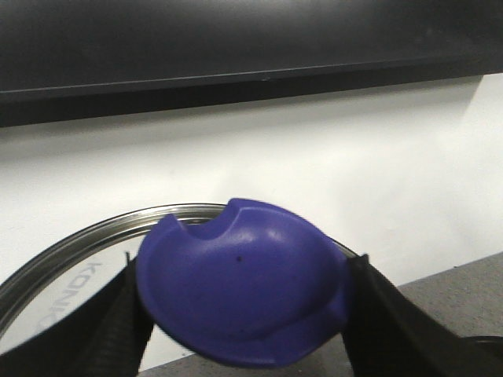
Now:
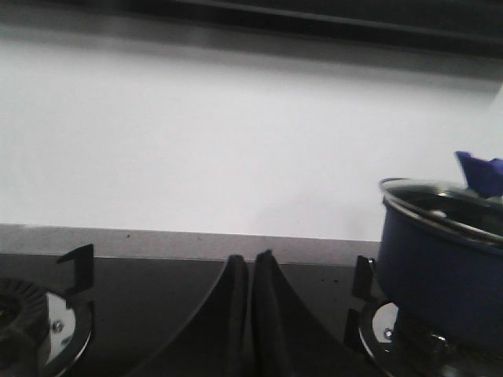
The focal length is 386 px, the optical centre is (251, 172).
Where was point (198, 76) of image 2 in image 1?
[50, 184]
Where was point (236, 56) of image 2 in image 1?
[110, 137]
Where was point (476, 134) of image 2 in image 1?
[446, 156]
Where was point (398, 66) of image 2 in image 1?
[352, 96]
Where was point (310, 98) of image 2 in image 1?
[239, 168]
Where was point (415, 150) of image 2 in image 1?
[380, 193]
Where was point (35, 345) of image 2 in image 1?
out of view
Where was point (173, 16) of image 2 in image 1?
out of view
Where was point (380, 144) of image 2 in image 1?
[338, 199]
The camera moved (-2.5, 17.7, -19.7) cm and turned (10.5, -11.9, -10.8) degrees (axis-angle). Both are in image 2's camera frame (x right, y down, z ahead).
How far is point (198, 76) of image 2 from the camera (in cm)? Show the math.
Same point in image 1: (50, 184)
Lens distortion: small
Corrected for the turn = (50, 184) rotated by (-10.5, 11.9, 10.8) degrees = (136, 223)
Disparity in y = 223 - 76 = 147 px
Pixels from centre = 223 - 172 = 51 px
Depth = (focal length * move down - pixels from centre * move ahead) / disparity = (386 * 17.7 - 51 * (-19.7)) / 147 = (6832.2 - (-1004.7)) / 147 = 7836.9 / 147 = 53.3 cm
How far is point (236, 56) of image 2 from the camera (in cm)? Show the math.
Same point in image 1: (110, 137)
Lens distortion: small
Corrected for the turn = (110, 137) rotated by (-10.5, 11.9, 10.8) degrees = (198, 191)
Disparity in y = 191 - 56 = 135 px
Pixels from centre = 191 - 172 = 19 px
Depth = (focal length * move down - pixels from centre * move ahead) / disparity = (386 * 17.7 - 19 * (-19.7)) / 135 = (6832.2 - (-374.3)) / 135 = 7206.5 / 135 = 53.4 cm
